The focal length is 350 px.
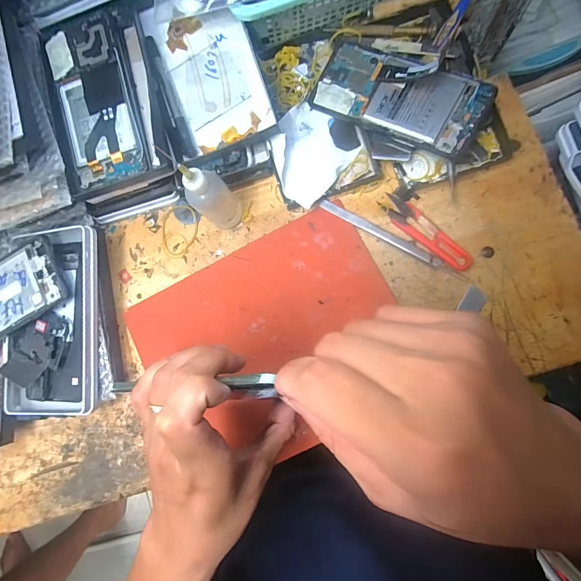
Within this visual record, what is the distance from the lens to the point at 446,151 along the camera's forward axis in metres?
0.313

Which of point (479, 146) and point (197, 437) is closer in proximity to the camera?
point (197, 437)

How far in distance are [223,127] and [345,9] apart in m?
0.167

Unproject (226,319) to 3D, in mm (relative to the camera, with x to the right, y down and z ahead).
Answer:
(-65, 29, 349)

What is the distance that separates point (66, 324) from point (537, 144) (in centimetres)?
48.5

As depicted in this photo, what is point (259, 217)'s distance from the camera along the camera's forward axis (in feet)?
1.190

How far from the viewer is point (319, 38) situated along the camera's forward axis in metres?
0.364

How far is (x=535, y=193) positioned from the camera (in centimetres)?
32.8

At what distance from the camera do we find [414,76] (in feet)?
1.018

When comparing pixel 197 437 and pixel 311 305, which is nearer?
pixel 197 437

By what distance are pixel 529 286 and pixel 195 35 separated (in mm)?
400

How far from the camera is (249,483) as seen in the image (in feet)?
0.746

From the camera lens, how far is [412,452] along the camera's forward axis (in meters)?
0.117

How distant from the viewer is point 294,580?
0.269 m

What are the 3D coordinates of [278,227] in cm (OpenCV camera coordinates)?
(-1.3, -6.5, 35.9)

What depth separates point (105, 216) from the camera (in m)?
0.370

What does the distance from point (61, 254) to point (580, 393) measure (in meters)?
0.651

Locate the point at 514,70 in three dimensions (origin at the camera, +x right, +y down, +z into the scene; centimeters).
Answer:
(28.0, -27.7, 44.1)

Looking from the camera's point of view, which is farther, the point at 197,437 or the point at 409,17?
the point at 409,17

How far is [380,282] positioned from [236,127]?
204 millimetres

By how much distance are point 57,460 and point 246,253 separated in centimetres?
29.1
